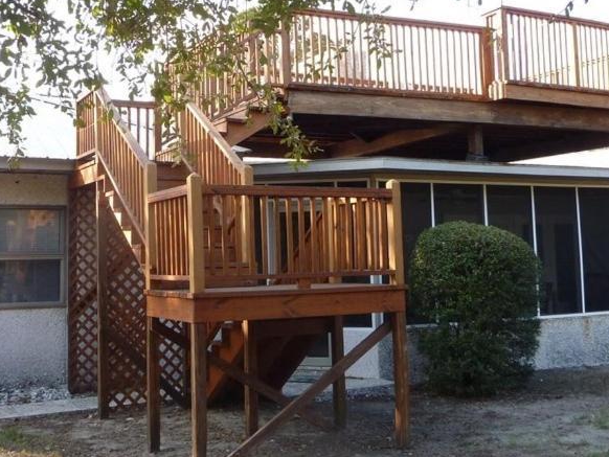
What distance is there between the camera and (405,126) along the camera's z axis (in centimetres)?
1266

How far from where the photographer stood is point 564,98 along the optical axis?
1304 cm

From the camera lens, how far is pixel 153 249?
7.95 m

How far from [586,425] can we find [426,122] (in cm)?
518

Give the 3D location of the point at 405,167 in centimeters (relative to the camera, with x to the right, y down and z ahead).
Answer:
(130, -79, 1118)

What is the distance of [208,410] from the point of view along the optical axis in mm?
9928

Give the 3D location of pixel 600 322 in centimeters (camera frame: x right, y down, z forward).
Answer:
(439, 139, 1308)

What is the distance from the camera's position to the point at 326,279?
7751mm

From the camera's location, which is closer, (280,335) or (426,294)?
(280,335)

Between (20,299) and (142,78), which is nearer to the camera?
(142,78)

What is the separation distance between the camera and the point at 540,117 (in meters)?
13.1

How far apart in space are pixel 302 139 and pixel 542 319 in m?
5.18

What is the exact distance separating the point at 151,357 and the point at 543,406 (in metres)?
4.55

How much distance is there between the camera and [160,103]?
777 cm

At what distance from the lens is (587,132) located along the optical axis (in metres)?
14.4

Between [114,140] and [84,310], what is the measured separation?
2628 mm

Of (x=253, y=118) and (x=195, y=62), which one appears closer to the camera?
(x=195, y=62)

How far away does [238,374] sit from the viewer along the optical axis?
746cm

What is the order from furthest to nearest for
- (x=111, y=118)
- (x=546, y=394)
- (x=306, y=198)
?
(x=546, y=394) → (x=111, y=118) → (x=306, y=198)

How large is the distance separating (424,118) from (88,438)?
618 centimetres

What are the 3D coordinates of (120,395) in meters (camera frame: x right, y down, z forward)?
(-2.28, 2.07, 10.81)

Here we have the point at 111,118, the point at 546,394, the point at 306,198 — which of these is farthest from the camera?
the point at 546,394

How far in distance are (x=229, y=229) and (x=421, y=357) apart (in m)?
4.62
